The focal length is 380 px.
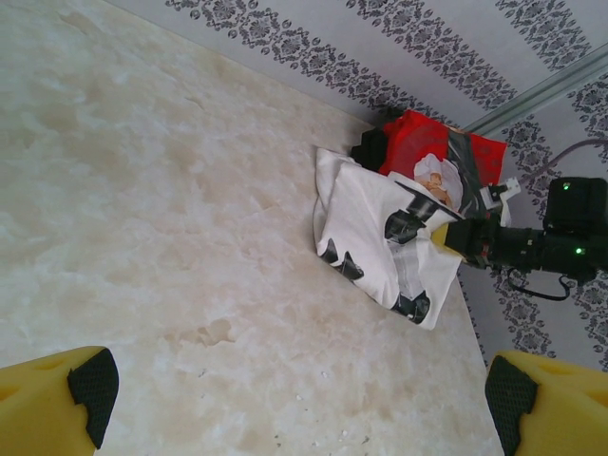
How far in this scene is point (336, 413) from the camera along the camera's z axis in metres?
0.464

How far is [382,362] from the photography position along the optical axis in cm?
55.1

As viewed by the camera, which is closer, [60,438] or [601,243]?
[60,438]

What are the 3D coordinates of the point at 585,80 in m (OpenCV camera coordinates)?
(0.564, -0.296, 0.724)

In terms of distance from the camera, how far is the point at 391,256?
58.6 cm

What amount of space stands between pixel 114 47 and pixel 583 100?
836mm

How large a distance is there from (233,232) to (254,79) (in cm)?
28.8

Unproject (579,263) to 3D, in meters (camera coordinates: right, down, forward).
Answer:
(0.331, 0.038, 0.433)

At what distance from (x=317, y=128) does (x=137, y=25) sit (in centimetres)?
32.2

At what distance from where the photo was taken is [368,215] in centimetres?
59.5

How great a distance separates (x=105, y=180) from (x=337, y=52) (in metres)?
0.428

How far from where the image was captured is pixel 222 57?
1.906 ft

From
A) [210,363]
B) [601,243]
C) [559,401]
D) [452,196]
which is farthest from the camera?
[452,196]

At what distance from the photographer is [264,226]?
50.5cm

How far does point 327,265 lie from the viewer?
0.555 meters

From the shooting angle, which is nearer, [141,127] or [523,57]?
[141,127]

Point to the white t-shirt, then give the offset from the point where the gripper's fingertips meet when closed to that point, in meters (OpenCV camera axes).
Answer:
(363, 221), offset (0.101, -0.049, 0.490)

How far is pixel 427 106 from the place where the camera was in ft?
2.596
